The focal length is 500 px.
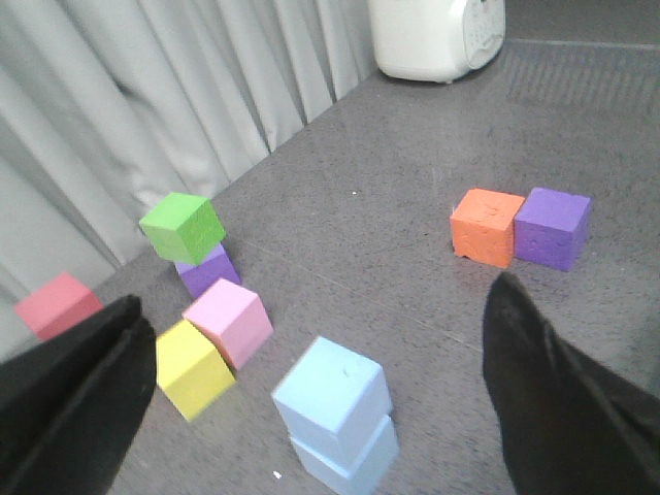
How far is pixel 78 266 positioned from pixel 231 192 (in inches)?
9.90

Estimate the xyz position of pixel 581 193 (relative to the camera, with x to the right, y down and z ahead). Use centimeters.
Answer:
(31.3, -3.9, 63.7)

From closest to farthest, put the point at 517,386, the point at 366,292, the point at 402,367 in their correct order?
the point at 517,386 → the point at 402,367 → the point at 366,292

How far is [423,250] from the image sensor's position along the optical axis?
2.046ft

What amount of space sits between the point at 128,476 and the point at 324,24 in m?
0.750

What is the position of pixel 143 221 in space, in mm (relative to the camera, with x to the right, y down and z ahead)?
(-218, -4, 592)

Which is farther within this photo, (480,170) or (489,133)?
(489,133)

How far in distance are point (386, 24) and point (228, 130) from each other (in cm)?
34.1

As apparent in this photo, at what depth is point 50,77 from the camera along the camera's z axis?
60.9 centimetres

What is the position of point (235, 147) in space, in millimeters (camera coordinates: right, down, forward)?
(-157, -126, 832)

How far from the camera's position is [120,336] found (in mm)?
88

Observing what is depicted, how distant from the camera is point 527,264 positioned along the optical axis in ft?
1.867

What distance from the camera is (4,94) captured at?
553 millimetres

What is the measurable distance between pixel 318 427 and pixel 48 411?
0.305 metres

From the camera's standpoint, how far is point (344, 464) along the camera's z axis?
1.220 feet

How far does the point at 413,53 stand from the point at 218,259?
52.8cm

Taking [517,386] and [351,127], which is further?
[351,127]

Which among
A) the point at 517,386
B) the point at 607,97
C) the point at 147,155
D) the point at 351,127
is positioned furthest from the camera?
the point at 351,127

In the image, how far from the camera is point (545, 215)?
0.539m

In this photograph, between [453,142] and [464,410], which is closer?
[464,410]

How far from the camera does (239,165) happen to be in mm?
852

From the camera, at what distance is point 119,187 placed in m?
0.714

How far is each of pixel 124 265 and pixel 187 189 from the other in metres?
0.149
